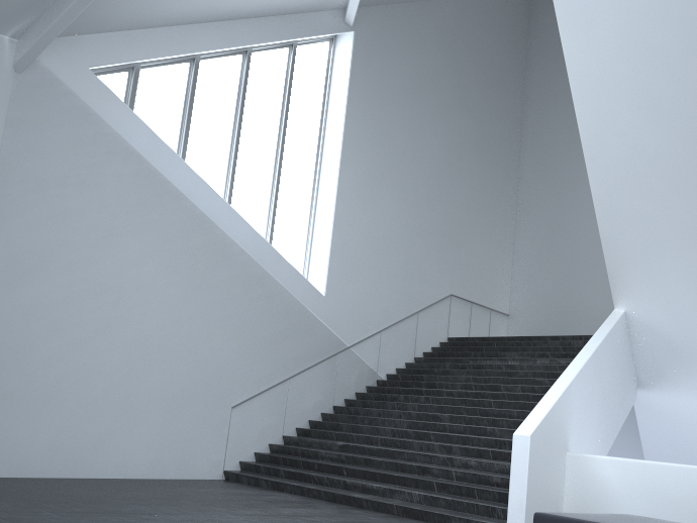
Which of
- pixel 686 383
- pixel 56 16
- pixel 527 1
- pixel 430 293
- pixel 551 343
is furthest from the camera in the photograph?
pixel 527 1

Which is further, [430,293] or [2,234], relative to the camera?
[430,293]

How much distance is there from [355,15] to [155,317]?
8.00 meters

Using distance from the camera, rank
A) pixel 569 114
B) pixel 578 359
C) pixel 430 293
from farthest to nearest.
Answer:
pixel 569 114 → pixel 430 293 → pixel 578 359

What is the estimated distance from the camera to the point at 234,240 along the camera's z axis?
644 inches

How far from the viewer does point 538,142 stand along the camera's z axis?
84.6 feet

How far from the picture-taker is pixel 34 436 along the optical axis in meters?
13.0

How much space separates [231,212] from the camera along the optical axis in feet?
53.5

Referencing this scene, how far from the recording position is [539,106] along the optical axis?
26014mm

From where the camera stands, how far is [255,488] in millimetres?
14816

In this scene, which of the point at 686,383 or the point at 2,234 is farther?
the point at 686,383

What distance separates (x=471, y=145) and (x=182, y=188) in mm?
10562

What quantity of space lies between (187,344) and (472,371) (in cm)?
632

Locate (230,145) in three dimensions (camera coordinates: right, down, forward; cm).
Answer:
(-223, -220, 1714)

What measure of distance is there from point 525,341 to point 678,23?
10140mm

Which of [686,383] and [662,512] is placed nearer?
[662,512]

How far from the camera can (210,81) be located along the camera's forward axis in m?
16.8

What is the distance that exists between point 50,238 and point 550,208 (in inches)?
608

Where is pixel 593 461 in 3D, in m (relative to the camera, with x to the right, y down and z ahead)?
(3.34, 2.73, 12.06)

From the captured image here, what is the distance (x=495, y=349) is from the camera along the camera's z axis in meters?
20.3

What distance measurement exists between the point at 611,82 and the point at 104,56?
7.70 metres

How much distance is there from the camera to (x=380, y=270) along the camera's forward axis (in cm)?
2016

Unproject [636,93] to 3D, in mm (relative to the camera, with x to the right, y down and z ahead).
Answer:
(4061, -2369, 12413)
